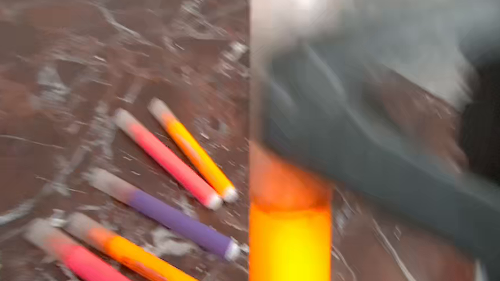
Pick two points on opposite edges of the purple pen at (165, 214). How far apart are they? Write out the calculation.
Actual size ≈ 14.1 cm
Endpoints: (88, 173), (237, 253)
Size in the image = √((237 − 88)² + (253 − 173)²) = 169 px
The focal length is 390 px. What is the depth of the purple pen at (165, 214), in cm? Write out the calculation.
Depth = focal length × actual size ÷ size in the image = 390 × 14.1 ÷ 169 = 32.5 cm
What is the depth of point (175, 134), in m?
0.384
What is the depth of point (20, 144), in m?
0.334
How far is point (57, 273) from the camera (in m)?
0.271
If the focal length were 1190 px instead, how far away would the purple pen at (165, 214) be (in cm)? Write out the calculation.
Depth = focal length × actual size ÷ size in the image = 1190 × 14.1 ÷ 169 = 99.3 cm
